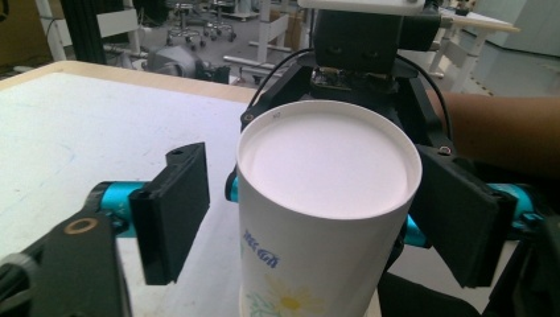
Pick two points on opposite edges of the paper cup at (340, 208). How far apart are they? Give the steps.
True span ≈ 4.7 cm
Edges: (239, 208), (407, 208)
Span in the image = 407 - 239 = 168 px
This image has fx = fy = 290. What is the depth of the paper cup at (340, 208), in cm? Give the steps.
Depth = focal length × true span / span in the image = 290 × 4.7 / 168 = 8.1 cm
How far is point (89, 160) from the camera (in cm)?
30.6
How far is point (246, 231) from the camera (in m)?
0.088
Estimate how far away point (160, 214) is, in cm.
6.9
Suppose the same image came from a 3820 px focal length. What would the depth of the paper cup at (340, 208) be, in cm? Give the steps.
Depth = focal length × true span / span in the image = 3820 × 4.7 / 168 = 106.9 cm
